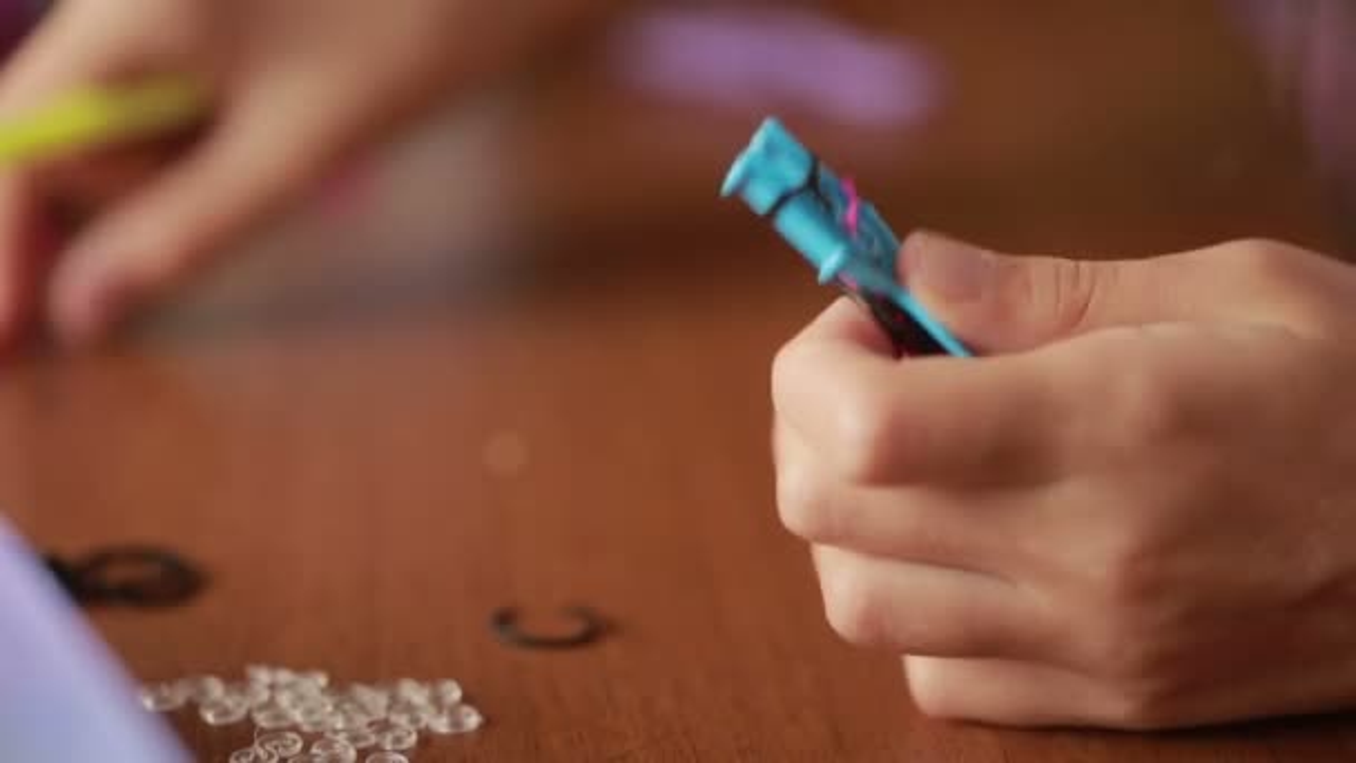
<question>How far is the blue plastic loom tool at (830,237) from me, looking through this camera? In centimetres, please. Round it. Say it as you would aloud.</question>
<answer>forty-three centimetres</answer>
